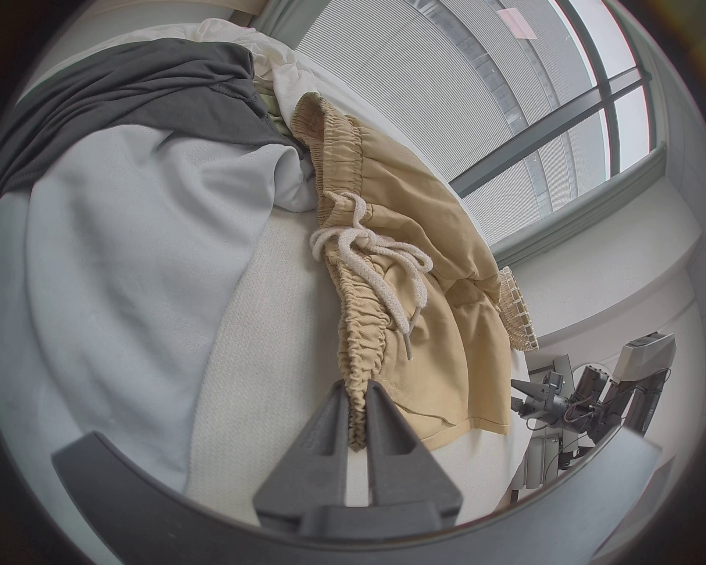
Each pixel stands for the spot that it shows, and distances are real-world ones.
The distance from the spot at pixel (481, 368) to the spot at pixel (433, 353) is 0.094 m.
In this image, the depth of the spot at pixel (433, 353) is roughly 0.145 m.
The distance from the camera to the spot at pixel (303, 212) comes out to 0.147 m.
From where the picture was taken, the spot at pixel (485, 418) is about 0.161 m away.
The z-distance from the camera to the spot at pixel (506, 212) is 1.259 m.
The spot at pixel (524, 248) and the spot at pixel (303, 212) sit about 2.078 m from each other.
